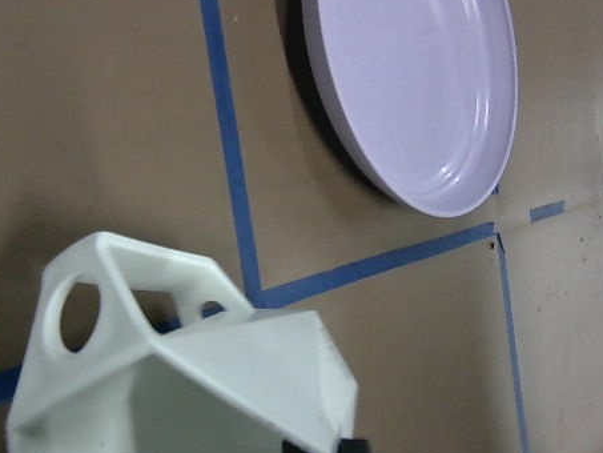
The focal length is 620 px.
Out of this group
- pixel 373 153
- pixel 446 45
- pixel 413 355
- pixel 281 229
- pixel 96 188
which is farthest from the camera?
pixel 446 45

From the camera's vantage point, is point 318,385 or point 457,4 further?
point 457,4

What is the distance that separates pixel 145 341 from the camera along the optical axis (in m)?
0.15

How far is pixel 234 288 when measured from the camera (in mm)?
235

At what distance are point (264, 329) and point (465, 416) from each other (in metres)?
0.26

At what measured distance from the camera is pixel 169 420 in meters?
0.18

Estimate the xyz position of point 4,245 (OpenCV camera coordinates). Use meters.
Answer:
(-0.093, 0.006, 0.191)

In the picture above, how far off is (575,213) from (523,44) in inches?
6.30

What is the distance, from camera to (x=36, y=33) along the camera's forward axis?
203mm

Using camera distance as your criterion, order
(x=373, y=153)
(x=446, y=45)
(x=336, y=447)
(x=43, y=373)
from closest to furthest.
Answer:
(x=336, y=447) → (x=43, y=373) → (x=373, y=153) → (x=446, y=45)

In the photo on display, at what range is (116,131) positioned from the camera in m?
0.22

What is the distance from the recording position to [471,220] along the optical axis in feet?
1.36

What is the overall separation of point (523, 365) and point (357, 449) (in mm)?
349

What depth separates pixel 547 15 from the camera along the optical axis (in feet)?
1.75

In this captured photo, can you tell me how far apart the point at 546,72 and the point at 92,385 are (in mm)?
473

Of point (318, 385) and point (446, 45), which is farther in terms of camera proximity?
point (446, 45)

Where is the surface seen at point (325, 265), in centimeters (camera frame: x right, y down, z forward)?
(1.2, 1.9, 30.2)

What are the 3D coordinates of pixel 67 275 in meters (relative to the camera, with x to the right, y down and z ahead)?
(-0.072, 0.015, 0.186)

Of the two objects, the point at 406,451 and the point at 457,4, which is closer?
the point at 406,451

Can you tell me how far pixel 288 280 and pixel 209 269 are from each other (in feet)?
0.20

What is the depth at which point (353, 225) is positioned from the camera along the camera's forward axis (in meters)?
0.32

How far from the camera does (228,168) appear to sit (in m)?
0.26

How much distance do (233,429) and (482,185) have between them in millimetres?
250
